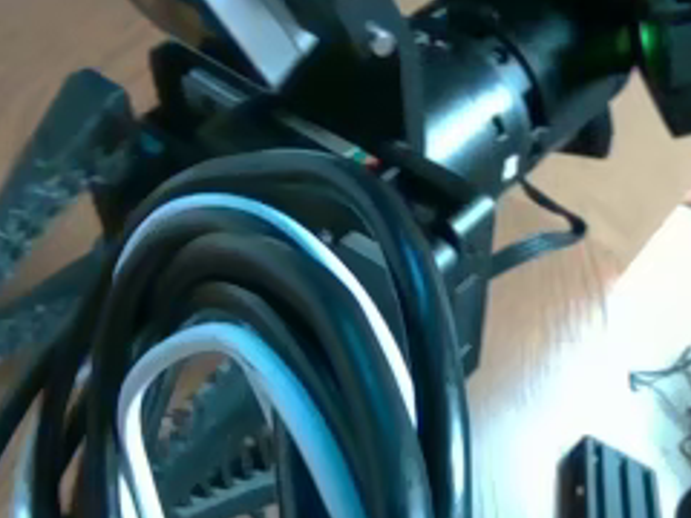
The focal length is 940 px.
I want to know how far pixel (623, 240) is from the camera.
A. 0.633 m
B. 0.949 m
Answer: B
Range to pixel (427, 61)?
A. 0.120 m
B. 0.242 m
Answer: B
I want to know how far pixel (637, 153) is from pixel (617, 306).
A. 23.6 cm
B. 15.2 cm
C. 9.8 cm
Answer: B
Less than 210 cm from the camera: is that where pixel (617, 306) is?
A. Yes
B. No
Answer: A
